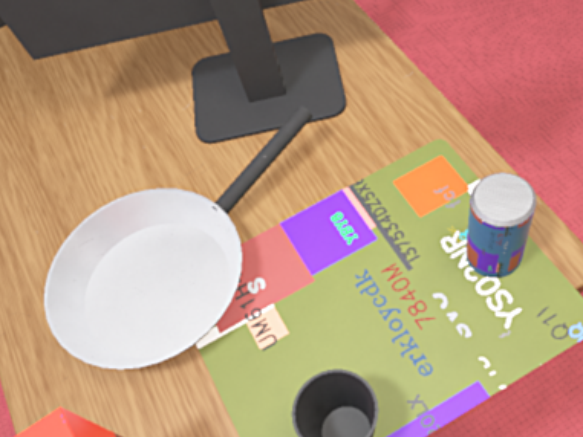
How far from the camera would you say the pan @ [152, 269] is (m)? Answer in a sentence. The distance between the lens and the pan @ [152, 269] is 0.781 metres.
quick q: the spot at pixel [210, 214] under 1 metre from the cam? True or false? True
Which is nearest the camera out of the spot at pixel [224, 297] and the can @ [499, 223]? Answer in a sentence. Comparing the spot at pixel [224, 297] and the can @ [499, 223], the smaller distance from the camera belongs to the can @ [499, 223].
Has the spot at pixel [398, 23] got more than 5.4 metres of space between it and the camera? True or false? False
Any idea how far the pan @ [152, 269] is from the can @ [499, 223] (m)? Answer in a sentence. The can @ [499, 223] lies at a distance from the pan @ [152, 269] of about 0.434 metres.
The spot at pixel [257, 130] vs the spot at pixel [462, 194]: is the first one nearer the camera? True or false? False
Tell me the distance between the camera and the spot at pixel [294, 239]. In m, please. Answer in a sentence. Along the camera's viewing axis, the spot at pixel [294, 239] is 0.766 metres out.
